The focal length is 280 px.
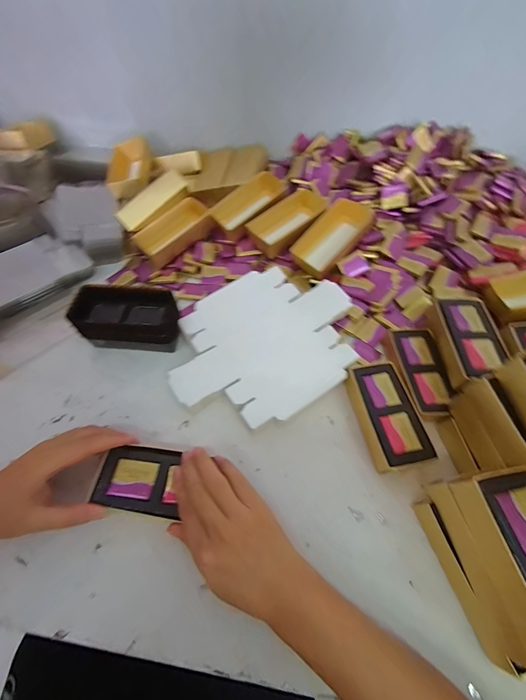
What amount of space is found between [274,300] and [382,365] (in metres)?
0.161

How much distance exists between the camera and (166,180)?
16.25 inches

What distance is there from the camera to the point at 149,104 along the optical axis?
2.385 feet

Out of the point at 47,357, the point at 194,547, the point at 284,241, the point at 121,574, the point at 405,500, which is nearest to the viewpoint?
the point at 194,547

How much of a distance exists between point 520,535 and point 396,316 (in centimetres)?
26.7

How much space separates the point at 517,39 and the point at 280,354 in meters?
0.610

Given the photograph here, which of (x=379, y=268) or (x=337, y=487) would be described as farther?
(x=379, y=268)

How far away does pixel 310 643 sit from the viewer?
207 mm

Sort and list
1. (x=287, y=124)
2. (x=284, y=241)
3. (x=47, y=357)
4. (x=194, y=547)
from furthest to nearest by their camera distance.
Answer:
(x=287, y=124), (x=284, y=241), (x=47, y=357), (x=194, y=547)

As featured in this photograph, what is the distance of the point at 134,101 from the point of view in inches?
27.59

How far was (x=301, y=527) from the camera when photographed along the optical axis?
0.878 ft

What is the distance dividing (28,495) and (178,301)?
0.279 m

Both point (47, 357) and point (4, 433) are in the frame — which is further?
point (47, 357)

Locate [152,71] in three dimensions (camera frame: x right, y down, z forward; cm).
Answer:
(-25.5, -64.4, 64.6)

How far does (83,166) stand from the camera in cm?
52.5

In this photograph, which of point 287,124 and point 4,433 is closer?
point 4,433

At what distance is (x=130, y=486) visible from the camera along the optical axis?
25.7 cm

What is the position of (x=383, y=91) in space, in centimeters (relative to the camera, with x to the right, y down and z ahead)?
(21.5, -46.0, 49.6)

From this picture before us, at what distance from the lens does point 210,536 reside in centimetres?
21.4

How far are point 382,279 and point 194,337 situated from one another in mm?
290

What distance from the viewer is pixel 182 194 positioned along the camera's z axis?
1.444 feet

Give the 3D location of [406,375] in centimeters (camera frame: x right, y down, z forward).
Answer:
(16.9, 3.1, 32.8)

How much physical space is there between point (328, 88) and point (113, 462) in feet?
2.235
